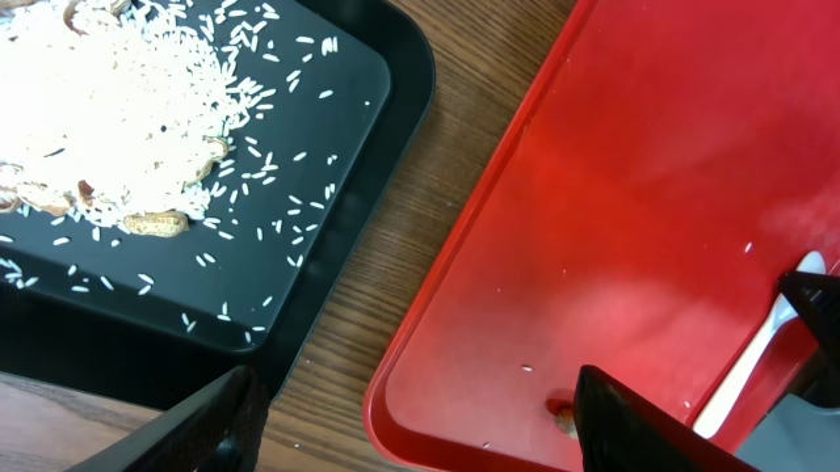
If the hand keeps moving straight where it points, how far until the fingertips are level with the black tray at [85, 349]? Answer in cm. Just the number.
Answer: 7.0
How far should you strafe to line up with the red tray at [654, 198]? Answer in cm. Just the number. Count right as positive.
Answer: 13.8
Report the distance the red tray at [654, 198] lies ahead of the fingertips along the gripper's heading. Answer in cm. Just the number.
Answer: 16.4
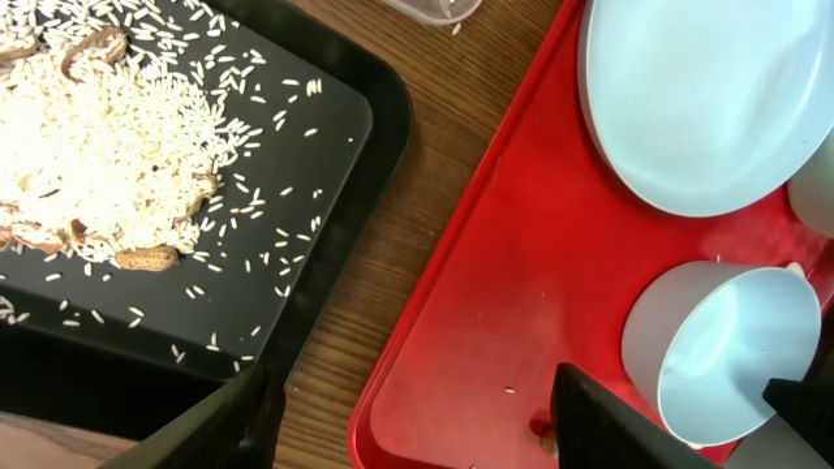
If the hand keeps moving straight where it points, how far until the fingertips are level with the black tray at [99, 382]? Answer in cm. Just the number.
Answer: 6.9
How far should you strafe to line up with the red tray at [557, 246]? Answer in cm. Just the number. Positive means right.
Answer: 8.3
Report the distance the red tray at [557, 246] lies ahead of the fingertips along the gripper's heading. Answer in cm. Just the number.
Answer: 15.2
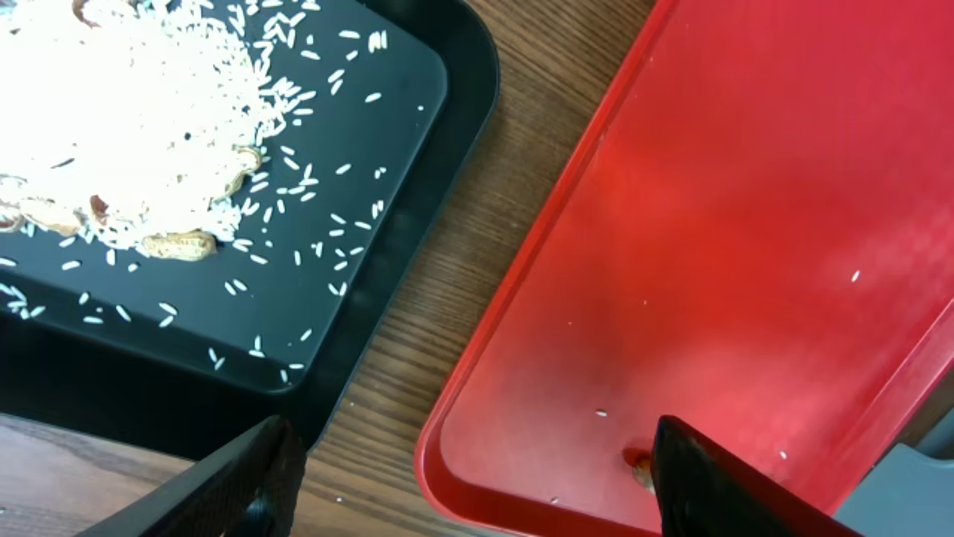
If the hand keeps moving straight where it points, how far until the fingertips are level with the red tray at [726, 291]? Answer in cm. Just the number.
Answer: 15.8
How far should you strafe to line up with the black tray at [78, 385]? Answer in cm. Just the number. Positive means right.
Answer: -14.7
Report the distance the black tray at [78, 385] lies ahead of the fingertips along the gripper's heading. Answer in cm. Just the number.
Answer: 6.8
